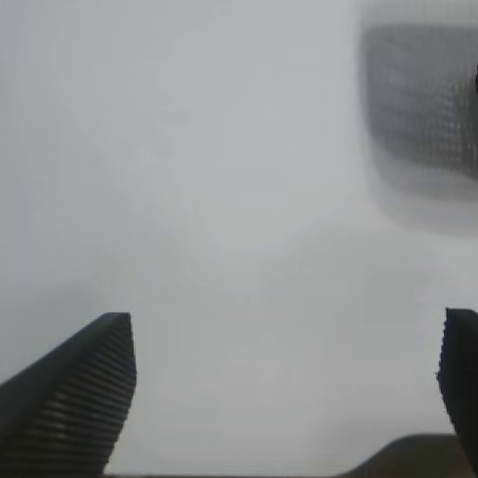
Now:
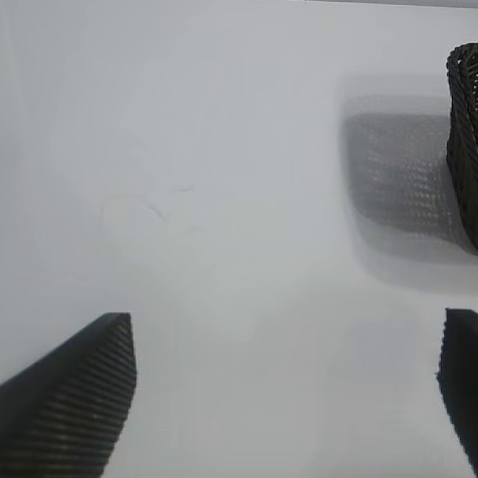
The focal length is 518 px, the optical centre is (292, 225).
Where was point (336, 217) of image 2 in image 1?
[351, 148]
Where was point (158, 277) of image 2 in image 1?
[156, 213]
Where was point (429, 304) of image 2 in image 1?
[446, 247]
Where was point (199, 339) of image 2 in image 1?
[201, 282]
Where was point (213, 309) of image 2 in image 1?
[216, 250]
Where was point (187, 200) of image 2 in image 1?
[187, 126]
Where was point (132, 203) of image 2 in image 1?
[126, 129]
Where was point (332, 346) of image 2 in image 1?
[342, 291]
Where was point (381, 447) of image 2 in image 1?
[389, 396]
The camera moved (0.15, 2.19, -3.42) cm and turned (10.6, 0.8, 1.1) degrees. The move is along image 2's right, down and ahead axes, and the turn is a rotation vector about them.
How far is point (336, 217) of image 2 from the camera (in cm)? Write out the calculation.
In image 1: (351, 148)
Lens distortion: small
With the camera's turn undone = (351, 148) rotated by (-10.6, -0.8, -1.1) degrees = (343, 243)
Disparity in y = 243 − 217 = 26 px
Pixels from centre = 243 − 225 = 18 px
Depth = (focal length × move down − pixels from centre × move ahead) ÷ disparity = (518 × 2.19 − 18 × (-3.42)) ÷ 26 = (1134.42 − (-61.56)) ÷ 26 = 1195.98 ÷ 26 = 46.0 cm
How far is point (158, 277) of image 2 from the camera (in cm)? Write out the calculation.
In image 1: (156, 213)
Lens distortion: small
With the camera's turn undone = (156, 213) rotated by (-10.6, -0.8, -1.1) degrees = (147, 312)
Disparity in y = 312 − 277 = 35 px
Pixels from centre = 312 − 225 = 87 px
Depth = (focal length × move down − pixels from centre × move ahead) ÷ disparity = (518 × 2.19 − 87 × (-3.42)) ÷ 35 = (1134.42 − (-297.54)) ÷ 35 = 1431.96 ÷ 35 = 40.9 cm
